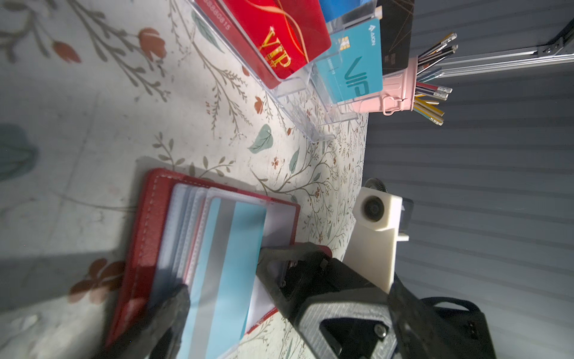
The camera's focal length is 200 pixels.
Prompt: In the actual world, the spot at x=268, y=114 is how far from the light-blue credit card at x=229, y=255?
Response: Around 4.2 inches.

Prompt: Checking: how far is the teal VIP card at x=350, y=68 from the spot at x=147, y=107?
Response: 6.7 inches

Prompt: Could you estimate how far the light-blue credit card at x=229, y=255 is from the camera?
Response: The light-blue credit card at x=229, y=255 sits about 4.8 inches away.

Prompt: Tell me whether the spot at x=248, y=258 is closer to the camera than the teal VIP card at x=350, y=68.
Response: yes

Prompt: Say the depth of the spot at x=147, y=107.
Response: That's 3.5 inches.

